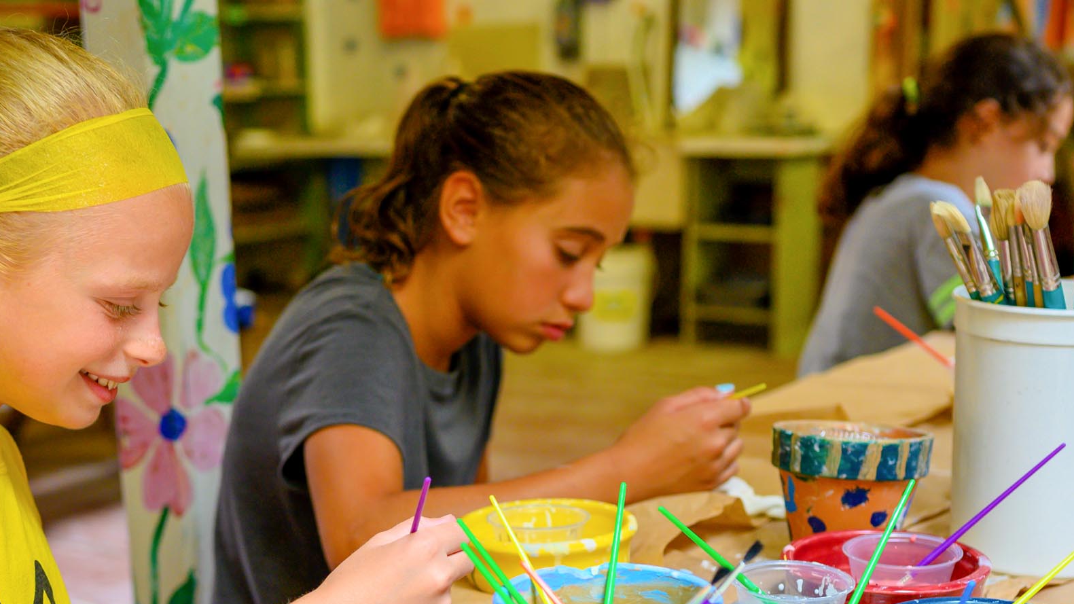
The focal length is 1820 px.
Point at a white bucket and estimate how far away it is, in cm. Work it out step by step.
Position in the image: (1039, 414)
Opposite edges: (1032, 575), (1068, 282)
Size in pixels = √((1068 - 1032)² + (575 - 282)²) = 295 px
True size ≈ 18.8 cm
Depth = focal length · true size / size in pixels = 1820 · 18.8 / 295 = 116.0 cm
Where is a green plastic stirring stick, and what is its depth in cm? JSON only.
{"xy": [863, 581], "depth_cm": 97.7}
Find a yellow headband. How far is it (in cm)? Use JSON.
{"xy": [63, 170], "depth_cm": 100.9}
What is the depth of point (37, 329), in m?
1.025
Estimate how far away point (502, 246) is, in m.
1.503
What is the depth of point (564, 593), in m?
0.985
